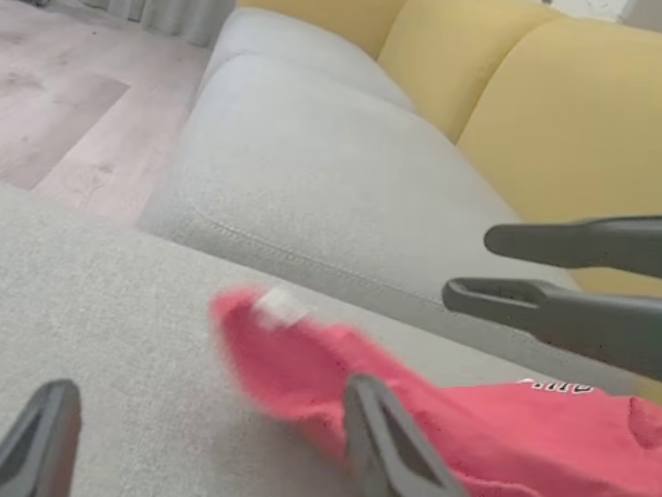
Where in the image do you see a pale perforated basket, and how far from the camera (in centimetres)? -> I can't see the pale perforated basket here.
Which is the closer of the two, the spot at pixel [182, 405] or the yellow backrest at [633, 116]? -> For the spot at pixel [182, 405] versus the yellow backrest at [633, 116], closer to the camera is the spot at pixel [182, 405].
What is the distance between the camera and the spot at pixel [628, 156]? -> The spot at pixel [628, 156] is at a depth of 106.5 cm.
Estimate the camera's range to the spot at pixel [648, 43]. -> From where the picture was taken, the spot at pixel [648, 43] is about 122.4 cm away.
Point to a grey sofa seat. -> [319, 158]
